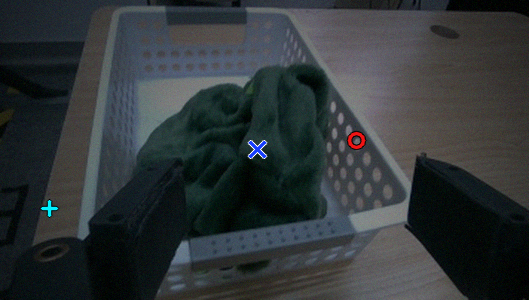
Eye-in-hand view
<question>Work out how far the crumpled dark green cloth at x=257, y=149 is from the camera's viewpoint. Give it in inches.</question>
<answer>6.9</answer>
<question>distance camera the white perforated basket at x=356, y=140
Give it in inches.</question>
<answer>8.9</answer>
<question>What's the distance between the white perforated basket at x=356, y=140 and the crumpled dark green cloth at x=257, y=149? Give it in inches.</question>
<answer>3.3</answer>
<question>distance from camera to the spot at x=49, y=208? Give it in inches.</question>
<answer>9.2</answer>
